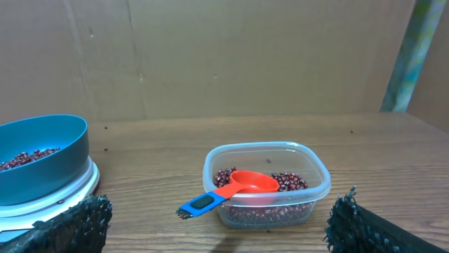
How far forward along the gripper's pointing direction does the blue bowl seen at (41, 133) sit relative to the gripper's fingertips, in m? Around 0.274 meters.
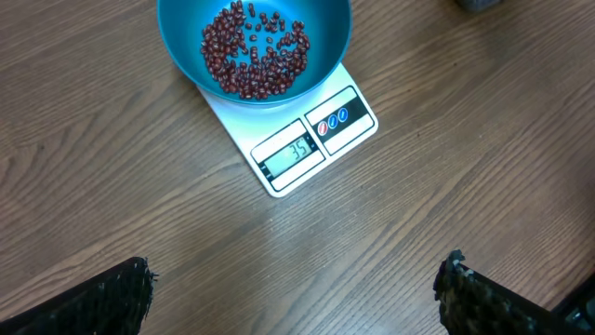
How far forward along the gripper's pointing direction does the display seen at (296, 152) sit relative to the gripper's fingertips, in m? Around 0.237 meters.
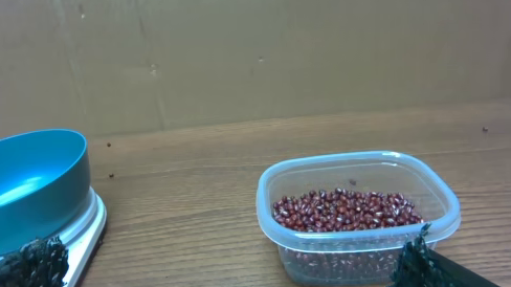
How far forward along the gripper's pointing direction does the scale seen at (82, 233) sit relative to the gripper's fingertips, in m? Around 0.209 meters.
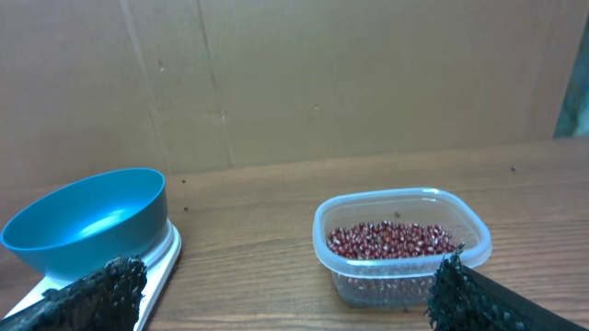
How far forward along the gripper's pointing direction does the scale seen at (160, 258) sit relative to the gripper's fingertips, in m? Around 0.208 meters.
